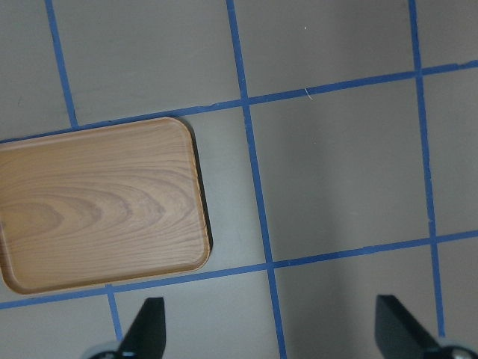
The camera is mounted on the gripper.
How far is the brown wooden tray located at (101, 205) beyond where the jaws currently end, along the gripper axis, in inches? about 13.3 inches
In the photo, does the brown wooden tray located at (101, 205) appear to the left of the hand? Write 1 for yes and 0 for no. 1
